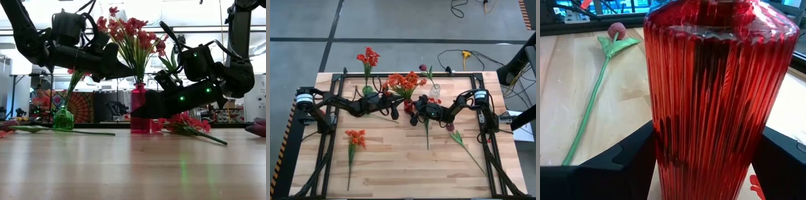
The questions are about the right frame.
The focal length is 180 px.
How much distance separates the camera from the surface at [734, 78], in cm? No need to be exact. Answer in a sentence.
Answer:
Seen from the camera, the surface at [734, 78] lies at a depth of 5 centimeters.
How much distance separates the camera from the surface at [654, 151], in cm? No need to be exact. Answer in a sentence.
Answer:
Seen from the camera, the surface at [654, 151] lies at a depth of 9 centimeters.
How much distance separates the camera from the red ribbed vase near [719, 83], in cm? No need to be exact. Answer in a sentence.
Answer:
Seen from the camera, the red ribbed vase near [719, 83] lies at a depth of 6 centimeters.
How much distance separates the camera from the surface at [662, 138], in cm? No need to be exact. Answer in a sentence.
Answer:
Seen from the camera, the surface at [662, 138] lies at a depth of 8 centimeters.
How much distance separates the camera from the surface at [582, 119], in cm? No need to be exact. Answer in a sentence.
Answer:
Seen from the camera, the surface at [582, 119] lies at a depth of 19 centimeters.
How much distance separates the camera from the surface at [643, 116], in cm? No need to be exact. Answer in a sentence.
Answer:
Seen from the camera, the surface at [643, 116] lies at a depth of 19 centimeters.
